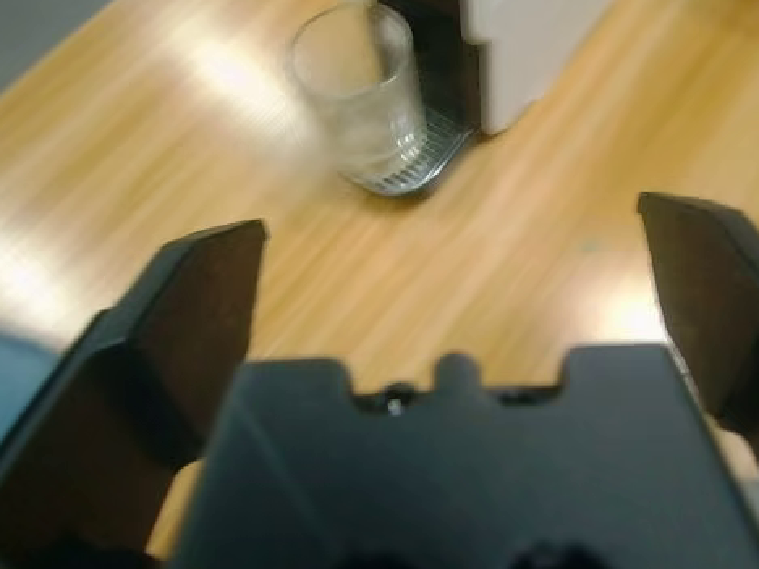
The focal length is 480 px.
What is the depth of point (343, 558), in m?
0.042
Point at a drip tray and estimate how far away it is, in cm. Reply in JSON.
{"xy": [449, 136], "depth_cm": 34.8}
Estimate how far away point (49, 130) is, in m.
0.416
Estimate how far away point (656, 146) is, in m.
0.361
